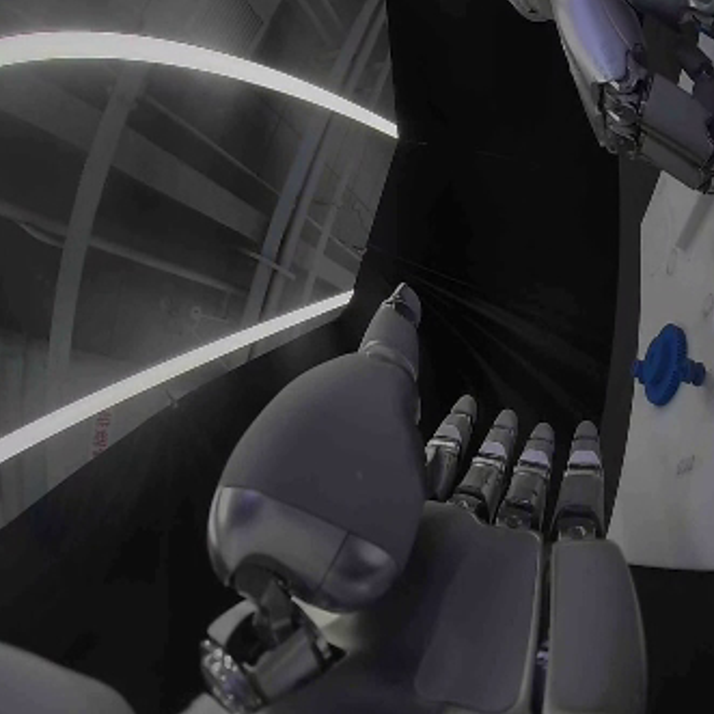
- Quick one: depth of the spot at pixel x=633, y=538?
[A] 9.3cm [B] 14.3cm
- B
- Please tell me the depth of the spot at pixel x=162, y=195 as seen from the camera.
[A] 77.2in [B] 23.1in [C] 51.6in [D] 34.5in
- A
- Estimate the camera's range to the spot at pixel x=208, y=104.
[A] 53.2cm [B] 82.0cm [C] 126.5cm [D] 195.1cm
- D
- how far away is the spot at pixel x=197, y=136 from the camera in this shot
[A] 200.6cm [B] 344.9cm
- A
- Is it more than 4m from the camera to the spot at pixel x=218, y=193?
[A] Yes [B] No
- B
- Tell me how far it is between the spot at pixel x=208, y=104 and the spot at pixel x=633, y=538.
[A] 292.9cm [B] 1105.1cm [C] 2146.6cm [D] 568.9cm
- A
